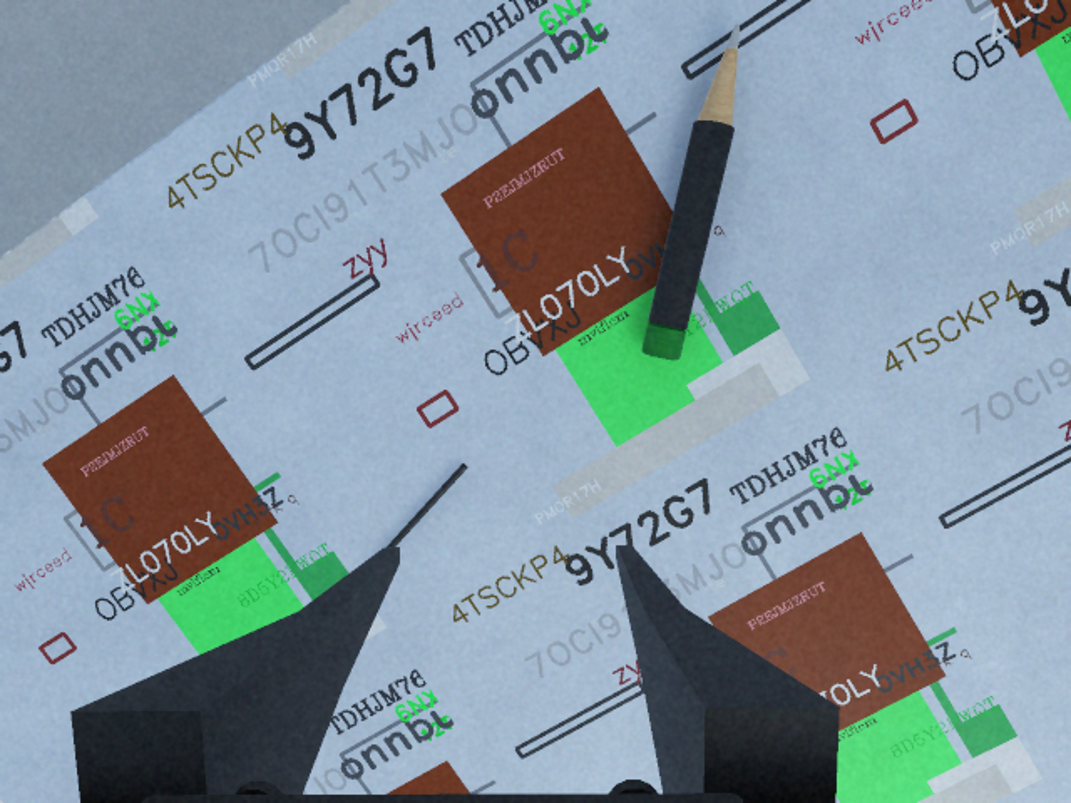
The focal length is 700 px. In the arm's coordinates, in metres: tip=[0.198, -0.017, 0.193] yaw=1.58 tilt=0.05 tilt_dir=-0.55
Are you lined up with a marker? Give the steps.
Marker: at (693, 213)
Going straight down, the gripper lands at: (539, 407)
Error right in the image ≈ 0.070 m
Error up in the image ≈ 0.088 m
Image right, in the arm's axes = (cos(yaw), sin(yaw)) = (cos(1.58), sin(1.58)) = (-0.009, 1.000)
Image up, in the arm's axes = (-sin(yaw), cos(yaw)) = (-1.000, -0.009)
Move = error right × image right + error up × image up = 0.070 × (-0.009, 1.000) + 0.088 × (-1.000, -0.009) = (-0.089, 0.069) m
Target = tip + move = (0.198, -0.017) + (-0.089, 0.069) = (0.109, 0.052) m
Length of the move = √((-0.089)² + 0.069²) = 0.113 m
Lined up (within 0.02 m)? 0.113 ≥ 0.02, so no
